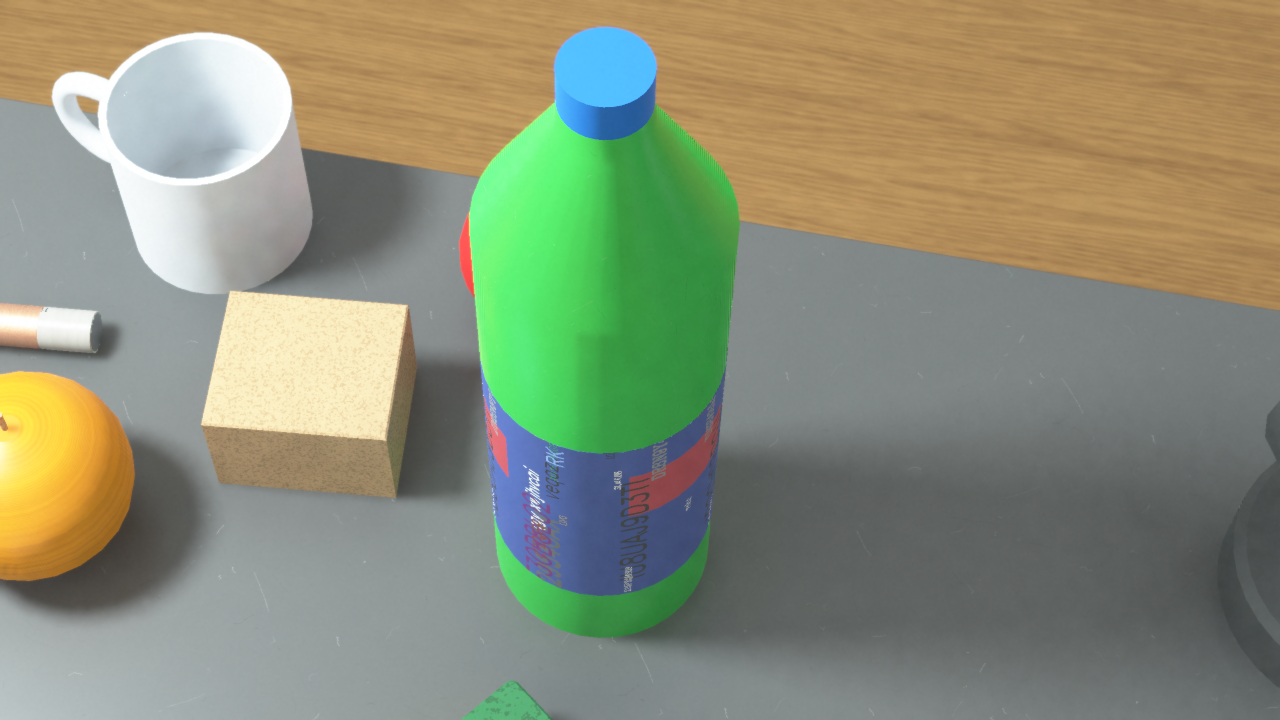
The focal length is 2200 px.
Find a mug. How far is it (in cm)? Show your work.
Location: (198, 134)
Edges: (121, 194), (297, 132)
Apparent size = sqrt((297 - 121)^2 + (194 - 132)^2) = 187 px
Real size: about 7.9 cm
Distance = focal length * real size / apparent size = 2200 * 7.9 / 187 = 92.9 cm
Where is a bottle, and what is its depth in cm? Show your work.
Location: (603, 344)
Edges: (479, 342), (729, 321)
Apparent size = sqrt((729 - 479)^2 + (342 - 321)^2) = 251 px
Real size: about 8.5 cm
Distance = focal length * real size / apparent size = 2200 * 8.5 / 251 = 74.5 cm
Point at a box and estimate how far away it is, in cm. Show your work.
Location: (311, 394)
Edges: (210, 385), (410, 402)
Apparent size = sqrt((410 - 210)^2 + (402 - 385)^2) = 201 px
Real size: about 8.3 cm
Distance = focal length * real size / apparent size = 2200 * 8.3 / 201 = 90.8 cm
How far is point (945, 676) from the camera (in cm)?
88.3
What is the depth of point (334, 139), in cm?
213.7
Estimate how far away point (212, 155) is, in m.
1.006
